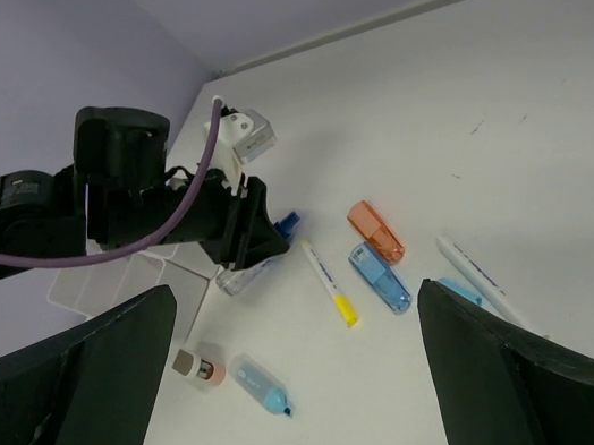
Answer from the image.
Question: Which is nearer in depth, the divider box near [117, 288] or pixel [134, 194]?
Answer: pixel [134, 194]

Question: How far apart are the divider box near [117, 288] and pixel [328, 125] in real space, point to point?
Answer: ~0.354 m

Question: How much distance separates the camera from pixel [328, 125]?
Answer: ~0.586 m

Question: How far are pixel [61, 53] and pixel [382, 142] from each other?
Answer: ~0.611 m

